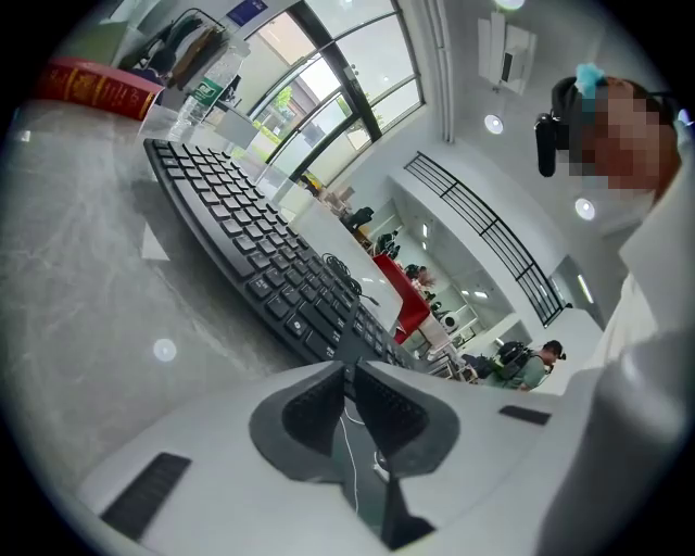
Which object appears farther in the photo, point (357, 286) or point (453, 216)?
point (453, 216)

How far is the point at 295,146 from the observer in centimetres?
268.3

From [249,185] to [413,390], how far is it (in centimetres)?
24.9

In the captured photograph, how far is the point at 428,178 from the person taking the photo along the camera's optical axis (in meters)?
3.67

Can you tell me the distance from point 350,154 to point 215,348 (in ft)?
14.80

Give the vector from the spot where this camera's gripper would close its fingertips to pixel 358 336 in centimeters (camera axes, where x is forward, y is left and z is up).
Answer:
(6.1, -0.3, -0.7)

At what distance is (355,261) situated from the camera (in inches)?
19.70

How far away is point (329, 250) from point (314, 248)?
0.07 meters

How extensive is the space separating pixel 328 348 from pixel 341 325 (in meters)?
0.03

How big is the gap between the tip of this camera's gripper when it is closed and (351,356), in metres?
0.04

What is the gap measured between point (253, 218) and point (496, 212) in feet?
16.09

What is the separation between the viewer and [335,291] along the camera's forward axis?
183 millimetres

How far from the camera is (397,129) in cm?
297.0

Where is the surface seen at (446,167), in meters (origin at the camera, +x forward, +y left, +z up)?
(3.423, -2.562, 2.936)

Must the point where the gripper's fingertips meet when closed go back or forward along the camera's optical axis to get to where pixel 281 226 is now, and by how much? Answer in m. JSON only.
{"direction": "forward", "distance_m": 0.067}

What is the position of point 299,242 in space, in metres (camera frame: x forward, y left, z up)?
(0.189, 0.059, 0.045)

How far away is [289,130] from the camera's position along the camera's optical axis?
2343 mm

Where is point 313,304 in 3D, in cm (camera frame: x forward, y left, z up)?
(14.5, 3.2, -2.2)

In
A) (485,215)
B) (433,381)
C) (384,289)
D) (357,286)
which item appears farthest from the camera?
(485,215)

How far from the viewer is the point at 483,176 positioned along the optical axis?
3.03m

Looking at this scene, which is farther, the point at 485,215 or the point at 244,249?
the point at 485,215

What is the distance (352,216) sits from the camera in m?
3.88

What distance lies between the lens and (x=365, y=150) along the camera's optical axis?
3346 millimetres

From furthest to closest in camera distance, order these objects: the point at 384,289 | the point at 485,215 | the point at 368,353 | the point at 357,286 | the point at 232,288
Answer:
the point at 485,215, the point at 384,289, the point at 357,286, the point at 368,353, the point at 232,288

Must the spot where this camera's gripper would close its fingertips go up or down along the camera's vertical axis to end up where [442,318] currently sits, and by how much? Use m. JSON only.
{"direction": "down", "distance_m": 0.608}

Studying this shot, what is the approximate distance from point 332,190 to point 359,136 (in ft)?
4.86

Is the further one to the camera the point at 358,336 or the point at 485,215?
the point at 485,215
